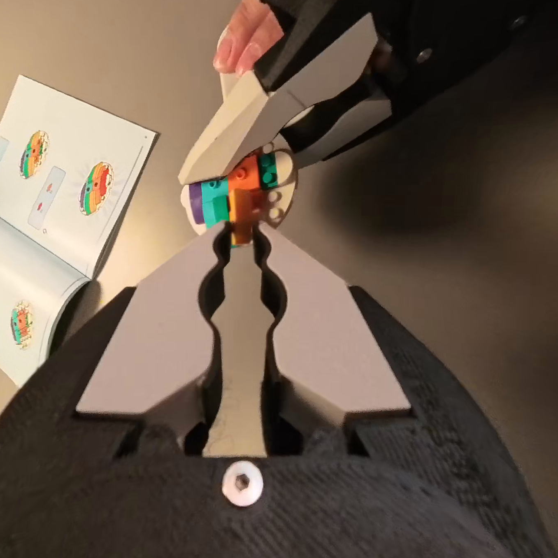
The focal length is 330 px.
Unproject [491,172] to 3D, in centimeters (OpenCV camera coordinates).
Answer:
(11.2, -5.8, 18.7)

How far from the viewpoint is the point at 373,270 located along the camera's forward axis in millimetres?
202

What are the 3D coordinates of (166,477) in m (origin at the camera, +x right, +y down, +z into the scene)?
(-0.018, 0.030, 0.051)

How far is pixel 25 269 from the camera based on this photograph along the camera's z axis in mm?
247

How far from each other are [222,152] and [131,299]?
0.265 feet

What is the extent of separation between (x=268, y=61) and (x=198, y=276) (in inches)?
3.25

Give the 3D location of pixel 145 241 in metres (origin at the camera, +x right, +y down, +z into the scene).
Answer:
(-0.103, -0.029, 0.241)

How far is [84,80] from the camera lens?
25.5cm

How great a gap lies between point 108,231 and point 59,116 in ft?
0.391

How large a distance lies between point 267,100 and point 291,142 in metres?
0.042

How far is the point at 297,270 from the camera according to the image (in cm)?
10.4

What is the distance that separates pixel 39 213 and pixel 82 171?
56 millimetres

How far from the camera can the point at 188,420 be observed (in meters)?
0.071

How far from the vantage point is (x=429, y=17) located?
4.41 inches

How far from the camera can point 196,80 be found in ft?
0.752

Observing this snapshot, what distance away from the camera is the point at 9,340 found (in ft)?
0.854

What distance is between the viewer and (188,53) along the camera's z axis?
0.230 metres

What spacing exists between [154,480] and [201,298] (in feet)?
0.153
